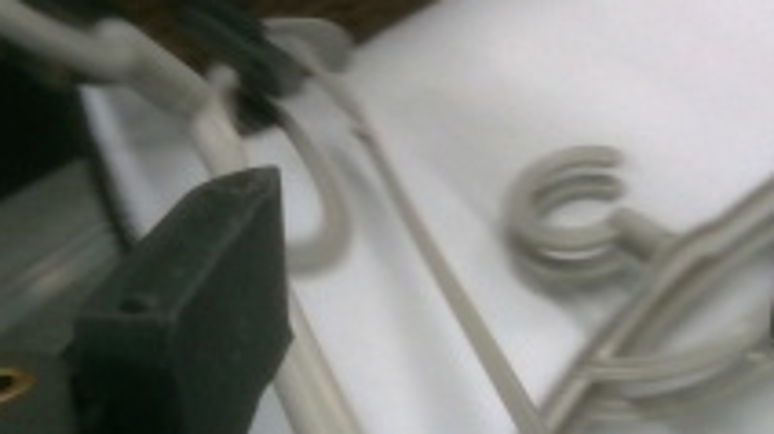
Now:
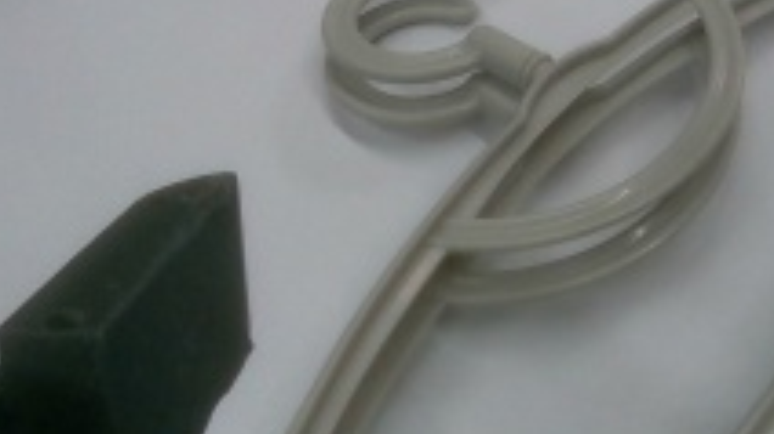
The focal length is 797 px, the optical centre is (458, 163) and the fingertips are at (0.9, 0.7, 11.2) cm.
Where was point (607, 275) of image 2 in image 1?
[719, 400]
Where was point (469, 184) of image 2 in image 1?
[608, 329]
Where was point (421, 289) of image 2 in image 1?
[571, 409]
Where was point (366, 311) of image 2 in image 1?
[530, 423]
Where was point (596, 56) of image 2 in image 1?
[710, 230]
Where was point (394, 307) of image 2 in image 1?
[550, 421]
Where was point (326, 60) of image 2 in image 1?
[508, 229]
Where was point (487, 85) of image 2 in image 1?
[625, 253]
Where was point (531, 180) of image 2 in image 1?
[657, 327]
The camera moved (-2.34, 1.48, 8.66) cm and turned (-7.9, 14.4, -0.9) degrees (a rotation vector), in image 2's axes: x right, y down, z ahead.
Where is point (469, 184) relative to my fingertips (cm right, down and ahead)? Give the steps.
Match in image 1: (608, 329)
Lens distortion: small
With the camera's turn undone = (608, 329) rotated by (7.9, -14.4, 0.9) degrees = (403, 215)
Disparity in x = 403 - 469 = -66 px
Pixels from centre = 403 - 458 = -55 px
Depth = (focal length * move right - pixels from centre * move ahead) / disparity = (797 * (-2.34) - (-55) * 8.66) / (-66) = (-1864.98 - (-476.3)) / (-66) = -1388.68 / (-66) = 21.0 cm
Right of the camera = (x - centre x) * depth / focal length = (469 - 458) * 21.0 / 797 = 0.3 cm
Down from the camera = (y - centre y) * depth / focal length = (184 - 163) * 21.0 / 797 = 0.6 cm
Offset = (right, down, depth) - fingertips = (0.3, 0.6, 21.0) - (0.9, 0.7, 11.2) = (-0.6, -0.1, 9.8) cm
Would the fingertips close on that exact spot? no
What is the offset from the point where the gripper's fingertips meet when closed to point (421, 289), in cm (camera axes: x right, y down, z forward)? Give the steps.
Match in image 1: (571, 409)
Lens distortion: small
With the camera's turn undone = (571, 409) rotated by (7.9, -14.4, 0.9) degrees = (366, 292)
Disparity in x = 366 - 421 = -55 px
Pixels from centre = 366 - 458 = -92 px
Depth = (focal length * move right - pixels from centre * move ahead) / disparity = (797 * (-2.34) - (-92) * 8.66) / (-55) = (-1864.98 - (-796.72)) / (-55) = -1068.26 / (-55) = 19.4 cm
Right of the camera = (x - centre x) * depth / focal length = (421 - 458) * 19.4 / 797 = -0.9 cm
Down from the camera = (y - centre y) * depth / focal length = (289 - 163) * 19.4 / 797 = 3.1 cm
Offset = (right, down, depth) - fingertips = (-0.9, 3.1, 19.4) - (0.9, 0.7, 11.2) = (-1.8, 2.4, 8.2) cm
Would the fingertips close on that exact spot? no
